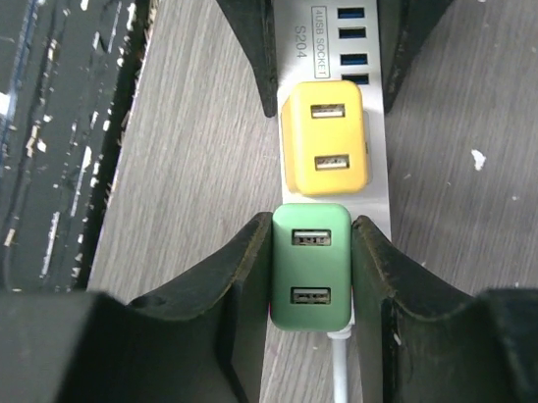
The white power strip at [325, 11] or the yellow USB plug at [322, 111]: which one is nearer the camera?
the yellow USB plug
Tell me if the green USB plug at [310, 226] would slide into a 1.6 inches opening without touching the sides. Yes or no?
yes
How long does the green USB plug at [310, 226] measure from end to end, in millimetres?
approx. 39 millimetres
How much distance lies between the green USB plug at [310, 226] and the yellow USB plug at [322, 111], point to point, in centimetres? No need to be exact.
approx. 4 centimetres
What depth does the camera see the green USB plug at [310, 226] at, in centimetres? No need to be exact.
approx. 13 centimetres
